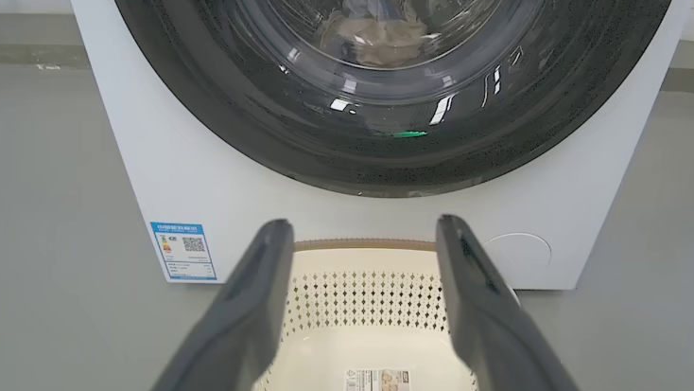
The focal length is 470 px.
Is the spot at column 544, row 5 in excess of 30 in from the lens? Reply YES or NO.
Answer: NO.
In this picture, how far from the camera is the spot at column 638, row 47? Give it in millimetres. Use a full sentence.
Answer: Relative to the camera, the spot at column 638, row 47 sits at a depth of 354 mm.
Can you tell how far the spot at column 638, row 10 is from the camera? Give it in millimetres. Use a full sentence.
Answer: The spot at column 638, row 10 has a depth from the camera of 337 mm.
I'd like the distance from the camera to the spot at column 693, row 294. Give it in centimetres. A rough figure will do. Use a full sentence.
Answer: Looking through the camera, the spot at column 693, row 294 is about 63 cm away.
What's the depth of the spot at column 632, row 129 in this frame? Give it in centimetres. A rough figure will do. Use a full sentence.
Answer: Along the camera's viewing axis, the spot at column 632, row 129 is 46 cm out.
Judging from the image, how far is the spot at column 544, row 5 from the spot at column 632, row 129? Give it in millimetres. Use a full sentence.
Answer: Measured in 3D, the distance from the spot at column 544, row 5 to the spot at column 632, row 129 is 178 mm.
